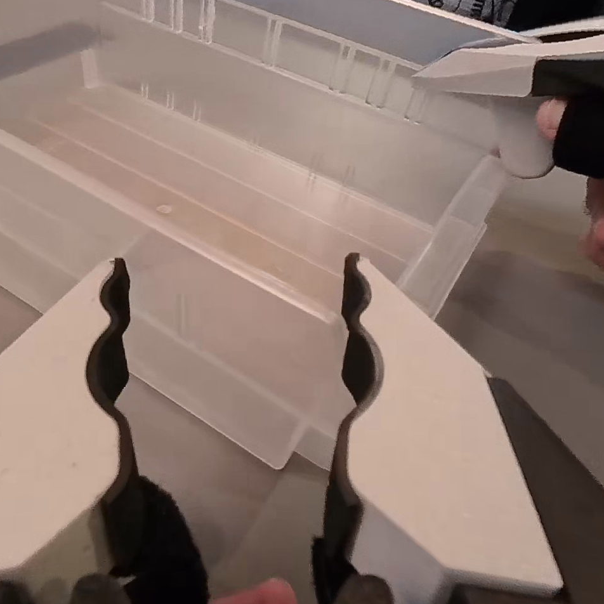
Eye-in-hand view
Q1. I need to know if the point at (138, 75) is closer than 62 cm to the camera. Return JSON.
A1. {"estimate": true}

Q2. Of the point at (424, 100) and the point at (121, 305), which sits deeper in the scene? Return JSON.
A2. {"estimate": "point at (424, 100)"}

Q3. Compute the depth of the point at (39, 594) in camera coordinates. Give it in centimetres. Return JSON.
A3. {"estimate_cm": 5.9}

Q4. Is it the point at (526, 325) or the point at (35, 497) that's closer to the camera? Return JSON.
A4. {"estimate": "point at (35, 497)"}

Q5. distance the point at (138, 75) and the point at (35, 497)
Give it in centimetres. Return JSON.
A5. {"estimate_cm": 35.2}

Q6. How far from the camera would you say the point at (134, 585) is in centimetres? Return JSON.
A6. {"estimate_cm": 15.3}

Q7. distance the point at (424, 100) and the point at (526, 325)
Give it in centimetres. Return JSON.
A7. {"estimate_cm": 12.7}

